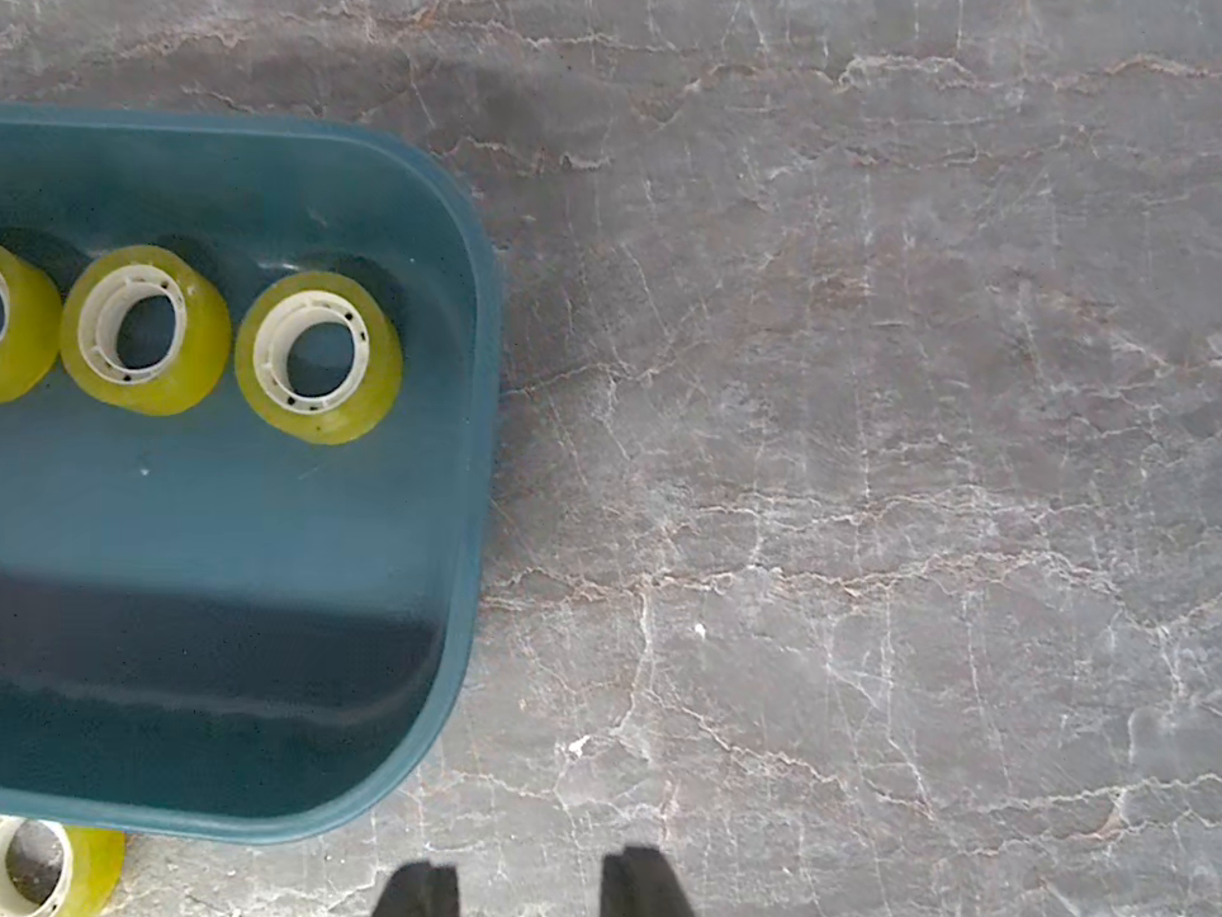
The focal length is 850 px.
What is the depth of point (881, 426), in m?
0.257
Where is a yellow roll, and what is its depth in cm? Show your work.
Location: (129, 278)
Edge pixels: (65, 306), (229, 352)
Size in pixels = sqrt((229 - 65)^2 + (352 - 306)^2) = 170 px
Physical size: about 5.1 cm
Distance = focal length * physical size / size in pixels = 850 * 5.1 / 170 = 25.5 cm
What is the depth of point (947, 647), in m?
0.246
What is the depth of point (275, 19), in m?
0.299
